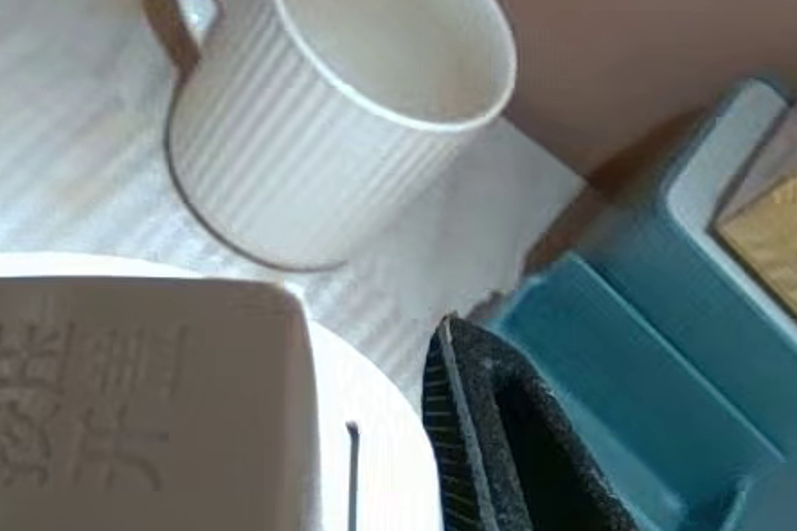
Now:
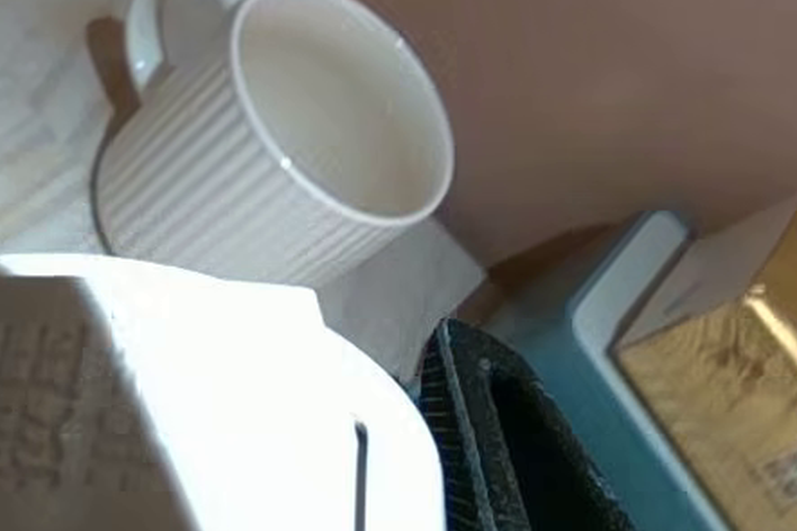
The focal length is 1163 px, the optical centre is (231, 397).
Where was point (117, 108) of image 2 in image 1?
[181, 67]
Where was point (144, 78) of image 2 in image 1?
[201, 31]
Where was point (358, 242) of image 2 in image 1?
[430, 151]
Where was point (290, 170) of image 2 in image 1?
[349, 93]
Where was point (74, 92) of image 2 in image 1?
[137, 59]
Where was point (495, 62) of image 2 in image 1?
out of view
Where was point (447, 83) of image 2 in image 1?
out of view
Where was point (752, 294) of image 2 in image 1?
out of view
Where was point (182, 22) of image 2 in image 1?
out of view
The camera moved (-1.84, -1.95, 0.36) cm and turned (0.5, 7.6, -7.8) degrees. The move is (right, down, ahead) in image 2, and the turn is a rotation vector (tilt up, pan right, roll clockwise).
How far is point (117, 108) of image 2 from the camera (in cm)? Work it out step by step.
Same point in image 1: (181, 67)
Lens distortion: small
Without the rotation = (181, 67) rotated by (-0.5, -7.6, 7.8) degrees = (71, 60)
Shift in y = 60 - 108 = -48 px
Pixels from centre = 60 - 397 = -337 px
Depth = (focal length * move down - pixels from centre * move ahead) / shift = (1163 * (-1.95) - (-337) * 0.36) / (-48) = (-2267.85 - (-121.32)) / (-48) = -2146.53 / (-48) = 44.7 cm
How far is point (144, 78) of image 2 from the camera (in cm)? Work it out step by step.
Same point in image 1: (201, 31)
Lens distortion: small
Without the rotation = (201, 31) rotated by (-0.5, -7.6, 7.8) degrees = (96, 27)
Shift in y = 27 - 78 = -51 px
Pixels from centre = 27 - 397 = -370 px
Depth = (focal length * move down - pixels from centre * move ahead) / shift = (1163 * (-1.95) - (-370) * 0.36) / (-51) = (-2267.85 - (-133.2)) / (-51) = -2134.65 / (-51) = 41.9 cm
